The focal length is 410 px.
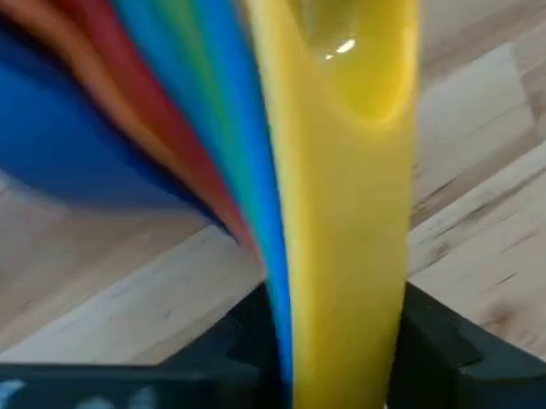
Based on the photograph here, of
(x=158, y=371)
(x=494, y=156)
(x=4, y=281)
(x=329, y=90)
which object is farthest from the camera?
(x=494, y=156)

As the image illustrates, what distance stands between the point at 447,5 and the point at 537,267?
0.386 feet

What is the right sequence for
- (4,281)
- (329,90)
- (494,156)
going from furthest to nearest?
1. (494,156)
2. (4,281)
3. (329,90)

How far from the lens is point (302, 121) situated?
2.37 inches

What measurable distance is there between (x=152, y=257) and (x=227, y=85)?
0.09 meters

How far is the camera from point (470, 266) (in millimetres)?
167

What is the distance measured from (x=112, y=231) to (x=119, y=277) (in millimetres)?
16

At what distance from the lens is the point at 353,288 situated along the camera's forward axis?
7.1 centimetres

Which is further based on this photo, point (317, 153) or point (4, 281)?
point (4, 281)

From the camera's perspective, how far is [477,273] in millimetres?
168

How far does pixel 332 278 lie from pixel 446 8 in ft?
0.40

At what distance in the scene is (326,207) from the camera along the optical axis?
0.213 ft

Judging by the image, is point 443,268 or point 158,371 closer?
point 158,371

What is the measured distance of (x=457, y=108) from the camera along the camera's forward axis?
151mm

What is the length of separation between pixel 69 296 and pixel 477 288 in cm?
15.7

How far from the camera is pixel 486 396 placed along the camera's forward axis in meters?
0.05

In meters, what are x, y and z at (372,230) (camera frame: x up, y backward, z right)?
(-0.005, -0.071, 0.017)

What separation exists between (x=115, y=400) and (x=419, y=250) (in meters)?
0.14

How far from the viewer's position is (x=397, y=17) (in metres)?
0.07

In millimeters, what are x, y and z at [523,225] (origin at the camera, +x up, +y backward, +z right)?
(-9, -168, 107)

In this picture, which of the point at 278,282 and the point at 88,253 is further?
the point at 88,253

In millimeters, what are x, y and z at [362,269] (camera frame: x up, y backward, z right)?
(-11, -71, 16)

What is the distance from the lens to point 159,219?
138 millimetres
